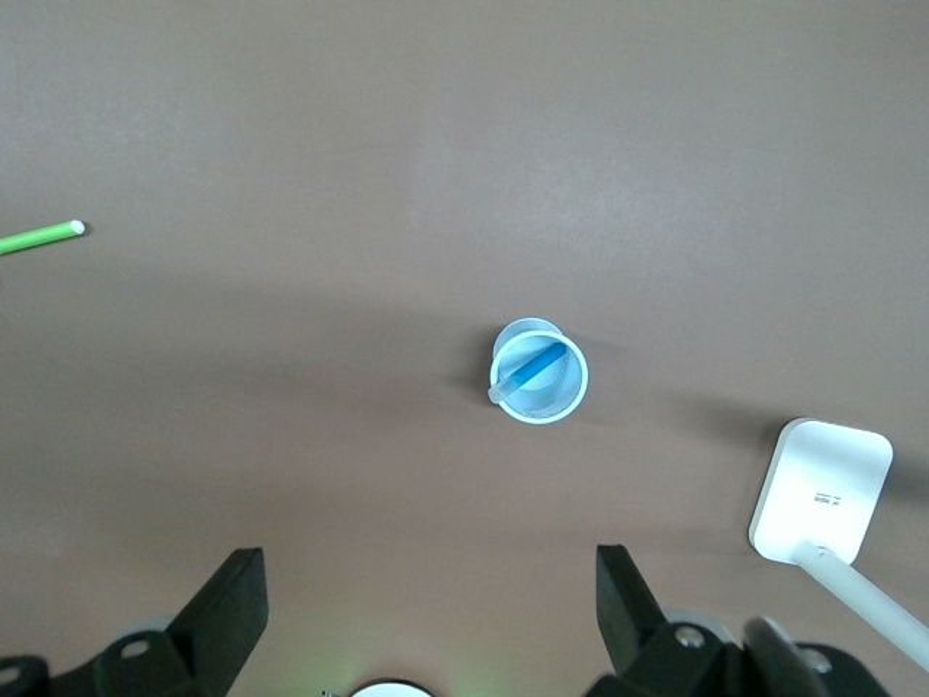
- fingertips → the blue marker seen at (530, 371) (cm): 40.4
